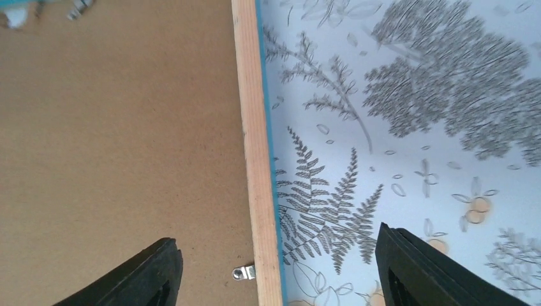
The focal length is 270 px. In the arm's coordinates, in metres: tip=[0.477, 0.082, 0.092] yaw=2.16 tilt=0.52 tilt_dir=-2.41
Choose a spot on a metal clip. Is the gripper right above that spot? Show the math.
Metal clip: pixel (243, 272)
Spot straight below the gripper: (289, 217)
Gap right in the picture ≈ -0.030 m
Gap up in the picture ≈ -0.036 m
Picture right, in the arm's axes = (cos(yaw), sin(yaw)) = (cos(2.16), sin(2.16)) = (-0.556, 0.831)
Picture up, in the arm's axes = (-sin(yaw), cos(yaw)) = (-0.831, -0.556)
Move = gap right · picture right + gap up · picture up = -0.030 · (-0.556, 0.831) + (-0.036) · (-0.831, -0.556) = (0.047, -0.005) m
Goal = tip + move = (0.477, 0.082) + (0.047, -0.005) = (0.524, 0.077) m
Distance to move = √(0.047² + (-0.005)²) = 0.047 m
Lined up (within 0.02 m)? 0.047 ≥ 0.02, so no
